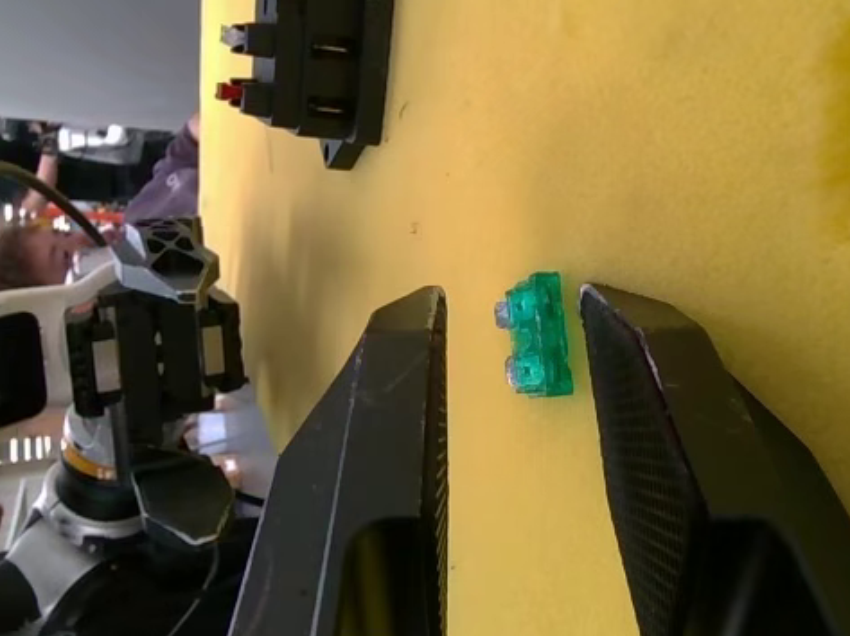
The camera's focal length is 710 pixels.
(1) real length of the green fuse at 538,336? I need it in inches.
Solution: about 0.7 in
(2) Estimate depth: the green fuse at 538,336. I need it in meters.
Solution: about 0.108 m
